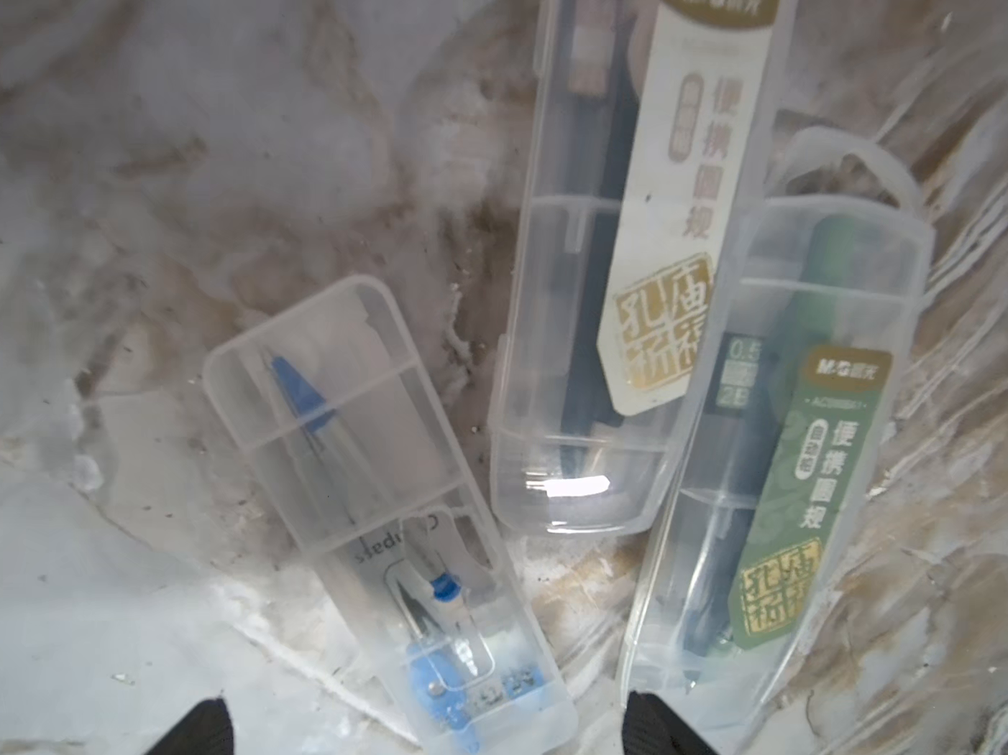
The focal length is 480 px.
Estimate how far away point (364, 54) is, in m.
0.096
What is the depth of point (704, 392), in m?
0.112
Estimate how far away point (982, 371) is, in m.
0.131
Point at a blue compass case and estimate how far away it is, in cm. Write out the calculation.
Position in the image: (379, 515)
Edges: (323, 583), (481, 497)
Size in pixels = √((481 - 323)² + (583 - 497)²) = 180 px
Physical size ≈ 4.7 cm
Depth = focal length · physical size / size in pixels = 480 · 4.7 / 180 = 12.5 cm
